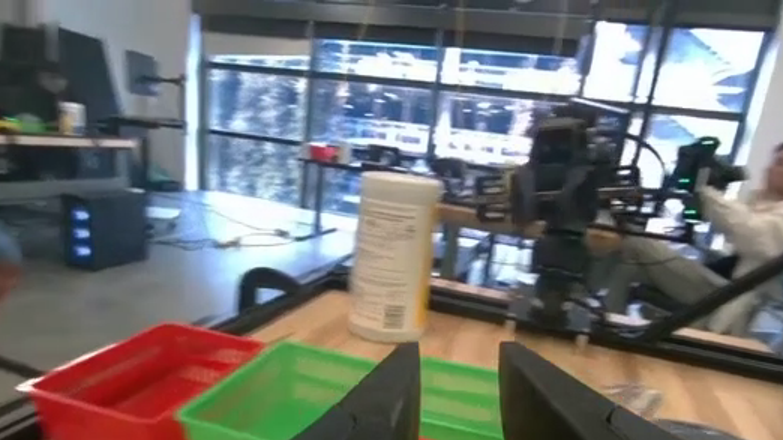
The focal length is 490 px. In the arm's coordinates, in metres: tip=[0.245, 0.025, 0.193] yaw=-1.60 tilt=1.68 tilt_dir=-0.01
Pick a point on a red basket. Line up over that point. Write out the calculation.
Red basket: pixel (90, 421)
Going straight down, the gripper lands: below the picture
Gap right in the picture ≈ -0.226 m
Gap up in the picture ≈ 0.204 m
Picture right, in the arm's axes = (cos(yaw), sin(yaw)) = (cos(-1.60), sin(-1.60)) = (-0.029, -1.000)
Picture up, in the arm's axes = (-sin(yaw), cos(yaw)) = (1.000, -0.029)
Move = gap right × picture right + gap up × picture up = -0.226 × (-0.029, -1.000) + 0.204 × (1.000, -0.029) = (0.211, 0.220) m
Target = tip + move = (0.245, 0.025) + (0.211, 0.220) = (0.456, 0.245) m
Distance to move = √(0.211² + 0.220²) = 0.305 m
Lined up to begin with (within 0.02 m)? 0.305 ≥ 0.02, so no
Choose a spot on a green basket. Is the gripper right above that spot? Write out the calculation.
Green basket: pixel (254, 412)
Going straight down, the gripper lands: below the picture
Gap right in the picture ≈ -0.137 m
Gap up in the picture ≈ 0.289 m
Picture right, in the arm's axes = (cos(yaw), sin(yaw)) = (cos(-1.60), sin(-1.60)) = (-0.029, -1.000)
Picture up, in the arm's axes = (-sin(yaw), cos(yaw)) = (1.000, -0.029)
Move = gap right × picture right + gap up × picture up = -0.137 × (-0.029, -1.000) + 0.289 × (1.000, -0.029) = (0.293, 0.129) m
Target = tip + move = (0.245, 0.025) + (0.293, 0.129) = (0.538, 0.154) m
Distance to move = √(0.293² + 0.129²) = 0.320 m
Lined up (within 0.02 m)? 0.320 ≥ 0.02, so no
